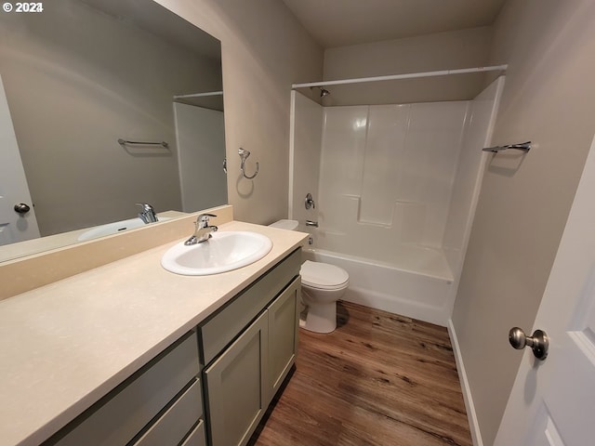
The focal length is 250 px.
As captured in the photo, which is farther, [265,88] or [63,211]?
[265,88]

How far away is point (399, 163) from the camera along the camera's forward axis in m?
2.59

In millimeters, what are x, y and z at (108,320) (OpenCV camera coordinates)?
(-485, 249, 632)

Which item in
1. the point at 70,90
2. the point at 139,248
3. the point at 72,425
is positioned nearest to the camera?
the point at 72,425

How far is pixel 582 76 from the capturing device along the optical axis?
0.76 m

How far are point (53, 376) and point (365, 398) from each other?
4.72 ft

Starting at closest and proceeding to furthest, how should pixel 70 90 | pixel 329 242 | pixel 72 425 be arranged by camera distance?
pixel 72 425 → pixel 70 90 → pixel 329 242

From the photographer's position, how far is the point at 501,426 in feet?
2.26

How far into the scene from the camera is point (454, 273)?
192 centimetres

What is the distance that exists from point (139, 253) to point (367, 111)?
246 centimetres

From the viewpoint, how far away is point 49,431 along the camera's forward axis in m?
0.39

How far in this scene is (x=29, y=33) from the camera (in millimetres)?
720

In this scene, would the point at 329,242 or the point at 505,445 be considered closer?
the point at 505,445

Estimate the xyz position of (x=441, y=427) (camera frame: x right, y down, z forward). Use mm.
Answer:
(729, 1040, 1252)

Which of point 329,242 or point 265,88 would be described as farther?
point 329,242

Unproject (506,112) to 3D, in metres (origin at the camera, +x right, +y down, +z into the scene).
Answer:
(1.20, -0.63, 1.42)

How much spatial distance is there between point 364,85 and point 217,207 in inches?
81.5

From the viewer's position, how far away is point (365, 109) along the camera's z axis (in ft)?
8.49

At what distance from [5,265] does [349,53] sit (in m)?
2.93

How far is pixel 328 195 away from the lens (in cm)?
295

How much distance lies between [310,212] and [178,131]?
1755mm

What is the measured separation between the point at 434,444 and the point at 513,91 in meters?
1.84

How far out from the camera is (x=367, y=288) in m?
2.17
